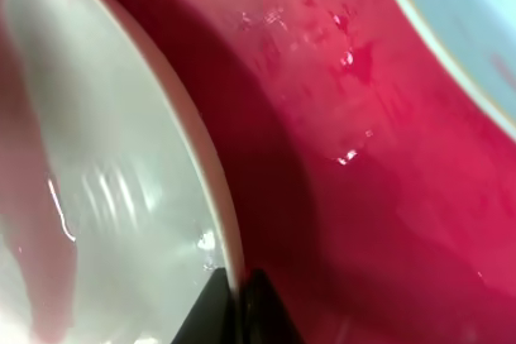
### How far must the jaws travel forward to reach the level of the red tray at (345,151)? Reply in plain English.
The red tray at (345,151) lies ahead of the gripper tips, along the gripper axis, by 0.7 centimetres.

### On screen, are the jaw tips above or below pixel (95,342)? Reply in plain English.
In the shot, the jaw tips are above pixel (95,342).

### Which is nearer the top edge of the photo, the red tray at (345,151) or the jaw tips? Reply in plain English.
The red tray at (345,151) is nearer the top of the photo than the jaw tips.

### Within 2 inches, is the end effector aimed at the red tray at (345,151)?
Yes

